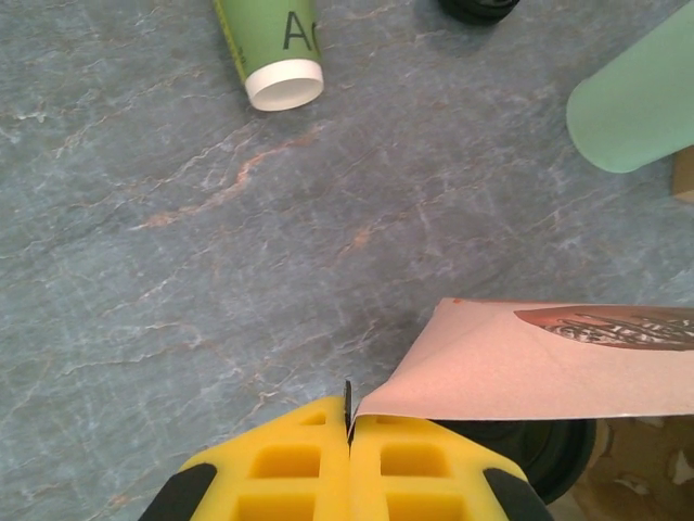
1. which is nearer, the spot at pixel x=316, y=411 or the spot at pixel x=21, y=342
the spot at pixel x=316, y=411
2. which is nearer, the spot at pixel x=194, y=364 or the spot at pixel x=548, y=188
the spot at pixel x=194, y=364
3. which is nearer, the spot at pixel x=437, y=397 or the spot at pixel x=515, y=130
the spot at pixel x=437, y=397
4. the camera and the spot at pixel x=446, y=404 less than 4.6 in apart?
yes
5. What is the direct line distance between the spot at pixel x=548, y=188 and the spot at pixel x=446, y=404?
about 15.7 in
